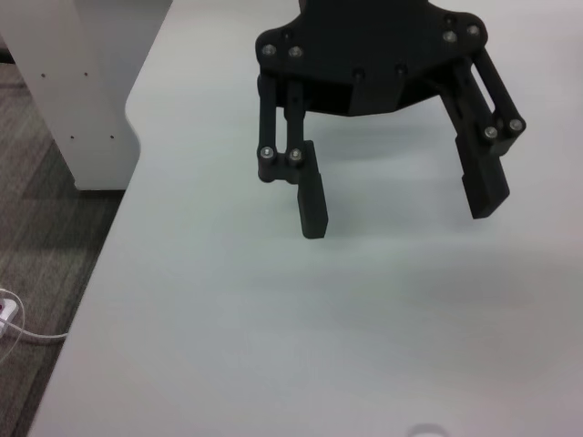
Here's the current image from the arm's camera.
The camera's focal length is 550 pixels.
Query: I'd like to know the distance between the floor at [46, 274] and the white cabinet at [83, 82]. I need it in m.
Result: Roughly 0.50 m.
Query: Tell me which of the floor at [46, 274] and the spot at [299, 133] is more distant from the lens.
Result: The floor at [46, 274], it's more distant.
Query: Which is nearer to us in this shot, the white cabinet at [83, 82] or the spot at [1, 88]?
Result: The white cabinet at [83, 82], I think.
